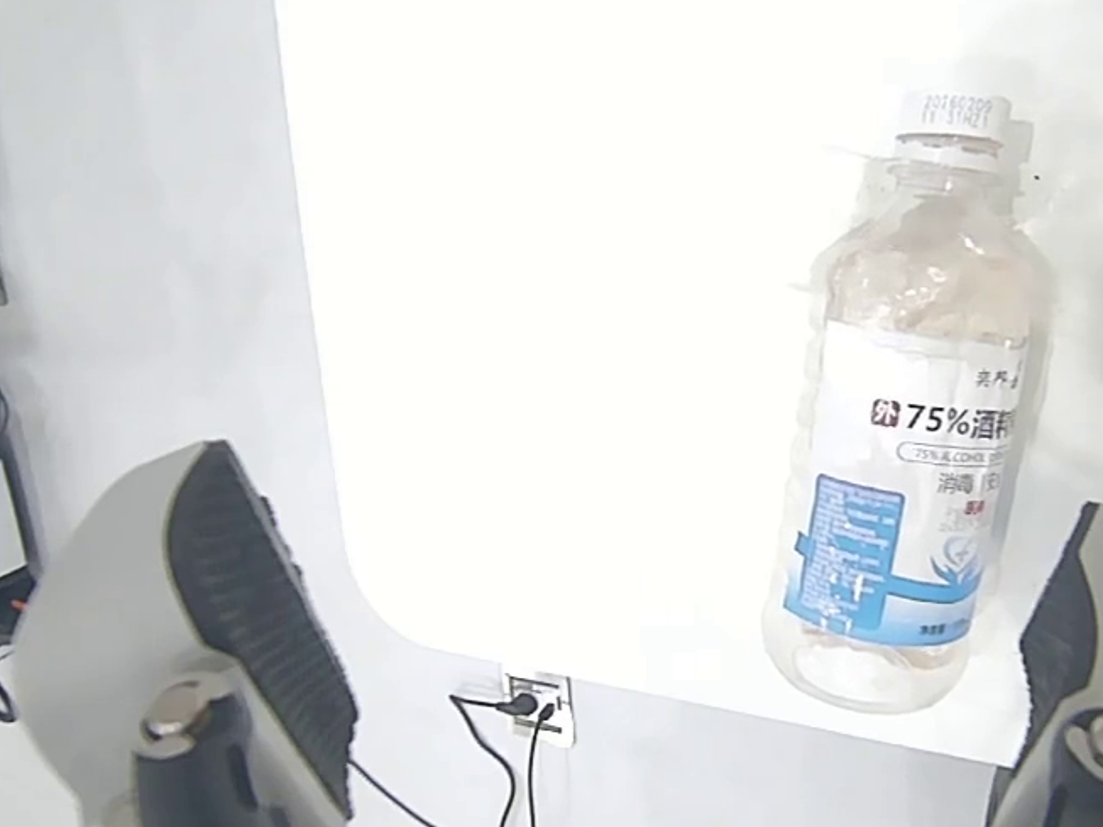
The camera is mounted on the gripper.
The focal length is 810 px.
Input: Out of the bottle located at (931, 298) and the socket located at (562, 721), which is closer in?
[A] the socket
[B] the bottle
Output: B
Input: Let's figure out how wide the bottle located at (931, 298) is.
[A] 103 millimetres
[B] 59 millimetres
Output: B
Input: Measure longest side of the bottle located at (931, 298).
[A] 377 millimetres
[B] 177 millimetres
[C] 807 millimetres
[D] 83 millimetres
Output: B
